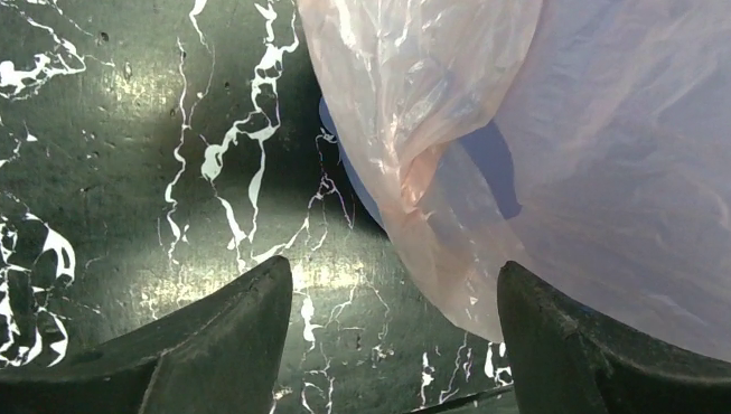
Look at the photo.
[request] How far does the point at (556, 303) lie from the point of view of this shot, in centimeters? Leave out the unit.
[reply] 10.3
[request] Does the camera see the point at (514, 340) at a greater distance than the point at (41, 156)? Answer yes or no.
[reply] No
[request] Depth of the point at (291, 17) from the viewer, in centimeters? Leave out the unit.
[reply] 30.1
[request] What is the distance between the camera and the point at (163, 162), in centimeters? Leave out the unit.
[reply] 27.5
